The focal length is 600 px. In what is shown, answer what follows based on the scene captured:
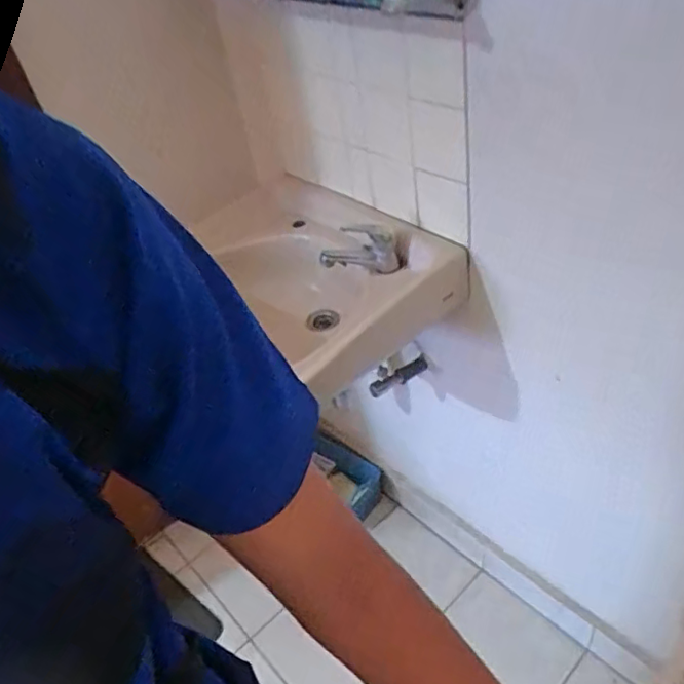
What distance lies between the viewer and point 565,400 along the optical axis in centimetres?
101.7

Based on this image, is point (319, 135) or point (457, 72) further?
point (319, 135)

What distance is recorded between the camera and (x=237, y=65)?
1222 millimetres

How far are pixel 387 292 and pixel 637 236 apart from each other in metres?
0.42

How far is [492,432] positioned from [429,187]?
0.53 m

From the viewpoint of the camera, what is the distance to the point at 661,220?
0.65m

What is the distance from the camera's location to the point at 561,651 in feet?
4.28

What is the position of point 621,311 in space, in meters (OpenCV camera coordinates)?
(0.407, -0.044, 0.832)

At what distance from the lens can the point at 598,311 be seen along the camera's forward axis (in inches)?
33.75

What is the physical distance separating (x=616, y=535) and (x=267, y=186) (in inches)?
40.47

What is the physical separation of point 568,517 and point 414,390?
412 millimetres

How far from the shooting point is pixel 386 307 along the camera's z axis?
41.47 inches

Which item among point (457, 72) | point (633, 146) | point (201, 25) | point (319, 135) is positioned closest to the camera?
point (633, 146)

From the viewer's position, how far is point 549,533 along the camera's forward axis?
1226 mm

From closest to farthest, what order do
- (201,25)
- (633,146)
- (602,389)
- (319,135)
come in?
(633,146)
(602,389)
(319,135)
(201,25)

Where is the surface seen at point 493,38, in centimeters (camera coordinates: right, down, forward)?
(20.1, -40.0, 77.7)

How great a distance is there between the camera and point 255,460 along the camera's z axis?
30.1 cm

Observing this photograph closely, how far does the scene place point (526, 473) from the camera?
1199 millimetres

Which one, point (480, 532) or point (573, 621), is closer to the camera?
point (573, 621)

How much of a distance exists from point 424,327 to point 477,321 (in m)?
0.11

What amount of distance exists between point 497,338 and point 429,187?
0.28 m

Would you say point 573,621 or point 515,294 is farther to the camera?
point 573,621

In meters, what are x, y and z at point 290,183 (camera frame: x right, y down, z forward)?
(-0.101, -0.318, 1.218)
